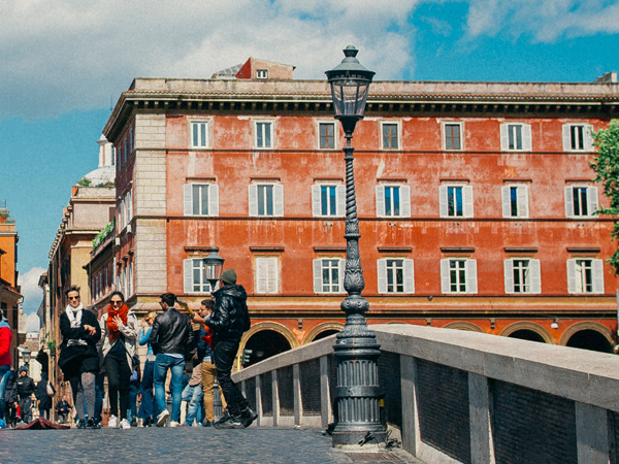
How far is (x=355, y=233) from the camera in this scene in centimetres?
1209

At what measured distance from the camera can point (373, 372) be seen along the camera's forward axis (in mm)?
10841

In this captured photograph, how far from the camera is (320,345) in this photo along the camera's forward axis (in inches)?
557

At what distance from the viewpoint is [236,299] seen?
1366 centimetres

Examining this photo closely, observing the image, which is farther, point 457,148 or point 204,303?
point 457,148

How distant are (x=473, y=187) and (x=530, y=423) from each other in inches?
1488

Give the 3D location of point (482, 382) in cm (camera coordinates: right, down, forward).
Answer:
(117, 104, 905)

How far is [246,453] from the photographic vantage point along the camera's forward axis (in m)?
10.8

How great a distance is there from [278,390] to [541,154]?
1193 inches

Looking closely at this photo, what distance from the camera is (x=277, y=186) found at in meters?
44.2

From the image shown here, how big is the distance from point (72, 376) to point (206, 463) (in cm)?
521

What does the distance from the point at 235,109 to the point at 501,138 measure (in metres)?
9.44

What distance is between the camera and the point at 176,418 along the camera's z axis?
1637 cm

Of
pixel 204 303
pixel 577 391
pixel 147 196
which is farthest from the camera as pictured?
pixel 147 196

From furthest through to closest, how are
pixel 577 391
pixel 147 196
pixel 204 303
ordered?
pixel 147 196, pixel 204 303, pixel 577 391

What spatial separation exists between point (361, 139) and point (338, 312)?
6.24m

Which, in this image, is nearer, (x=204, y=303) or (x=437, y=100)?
(x=204, y=303)

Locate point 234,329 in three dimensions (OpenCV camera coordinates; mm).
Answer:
(-823, 1069, 13833)

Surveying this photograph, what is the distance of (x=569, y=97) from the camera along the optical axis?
152 feet

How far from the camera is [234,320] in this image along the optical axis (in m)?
13.7

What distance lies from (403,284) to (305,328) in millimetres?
3818

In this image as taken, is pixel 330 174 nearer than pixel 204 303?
No

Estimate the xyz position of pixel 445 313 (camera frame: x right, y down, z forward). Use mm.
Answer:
(4518, 2811, 44582)
